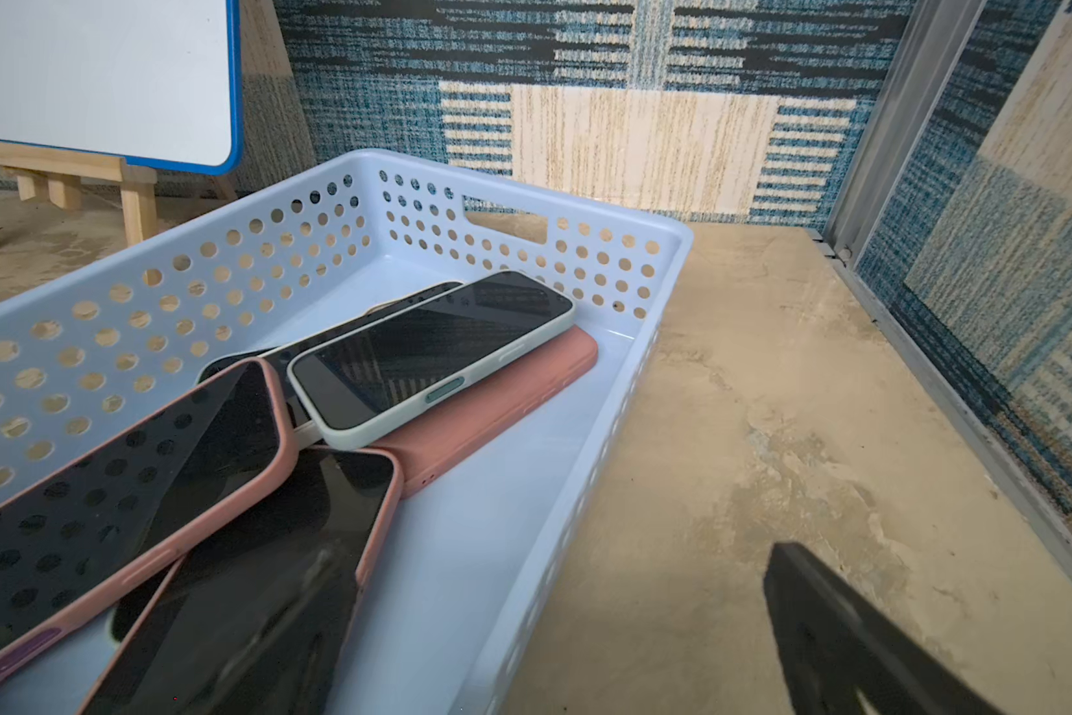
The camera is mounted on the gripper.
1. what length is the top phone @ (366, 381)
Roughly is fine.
15cm
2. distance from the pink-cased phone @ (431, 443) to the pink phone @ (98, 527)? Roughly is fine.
12cm
